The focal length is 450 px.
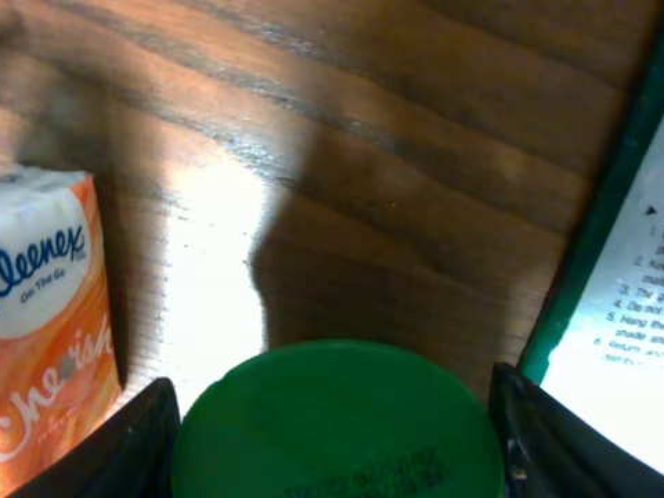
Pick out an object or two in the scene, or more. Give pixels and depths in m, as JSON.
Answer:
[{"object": "green lid", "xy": [328, 394], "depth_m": 0.084}, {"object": "tissue pack", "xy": [24, 318], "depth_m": 0.088}]

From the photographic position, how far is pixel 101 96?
0.103 m

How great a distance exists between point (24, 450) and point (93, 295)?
36mm

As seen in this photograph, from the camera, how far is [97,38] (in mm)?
98

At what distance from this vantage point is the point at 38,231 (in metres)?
0.090

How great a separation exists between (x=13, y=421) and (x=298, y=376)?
5.9cm

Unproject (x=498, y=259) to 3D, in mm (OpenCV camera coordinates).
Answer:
(40, 2, 108)

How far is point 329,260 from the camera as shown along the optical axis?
0.113 metres

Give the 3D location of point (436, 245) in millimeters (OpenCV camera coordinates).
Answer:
(25, -1, 108)

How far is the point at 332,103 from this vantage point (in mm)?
98

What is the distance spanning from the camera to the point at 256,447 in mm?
81

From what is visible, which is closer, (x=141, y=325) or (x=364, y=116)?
(x=364, y=116)

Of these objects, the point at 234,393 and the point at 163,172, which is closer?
the point at 234,393

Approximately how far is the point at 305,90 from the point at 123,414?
73 millimetres

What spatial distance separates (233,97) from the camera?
3.93 inches

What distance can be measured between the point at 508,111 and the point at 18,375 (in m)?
0.114

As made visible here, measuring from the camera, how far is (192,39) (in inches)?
3.78
